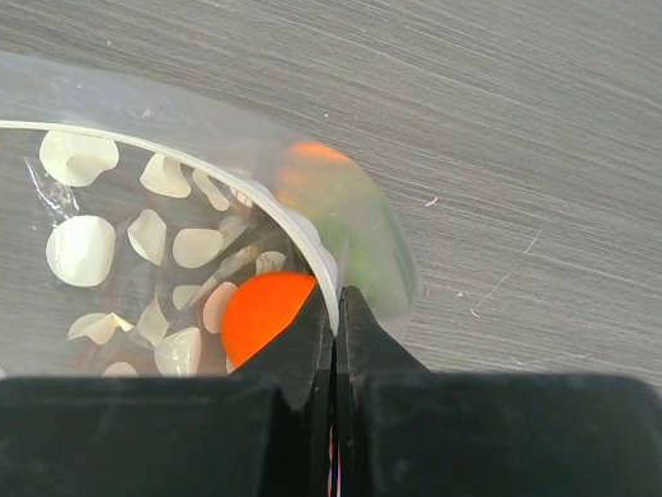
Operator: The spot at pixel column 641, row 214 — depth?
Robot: approx. 17.0 in
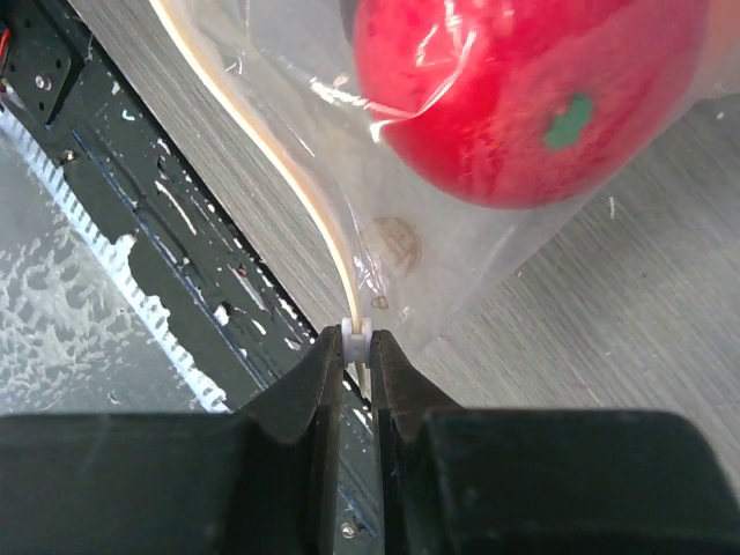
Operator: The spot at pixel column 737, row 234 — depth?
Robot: approx. 7.3 in
